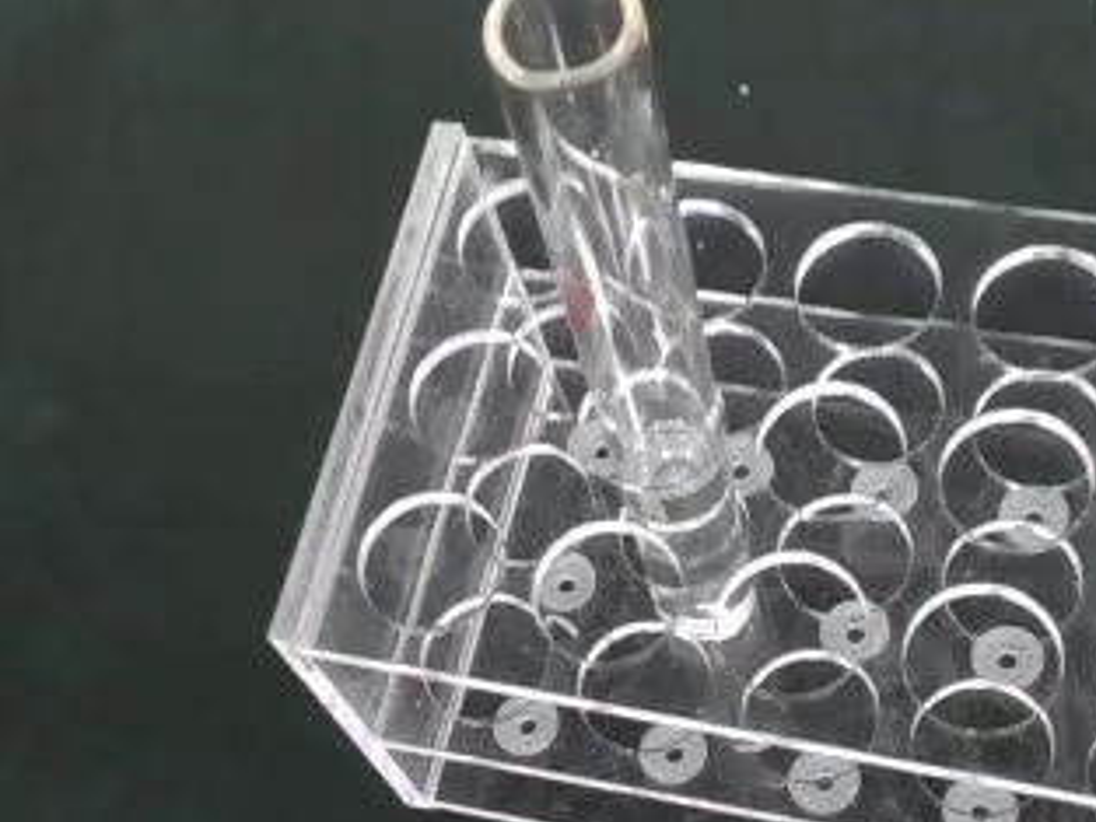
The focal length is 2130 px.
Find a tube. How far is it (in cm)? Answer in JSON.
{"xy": [621, 285], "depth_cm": 24.8}
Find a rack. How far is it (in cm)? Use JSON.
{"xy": [1069, 704], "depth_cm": 32.8}
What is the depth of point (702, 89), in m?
0.389
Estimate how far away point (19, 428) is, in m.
0.378
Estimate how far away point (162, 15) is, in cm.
41.2
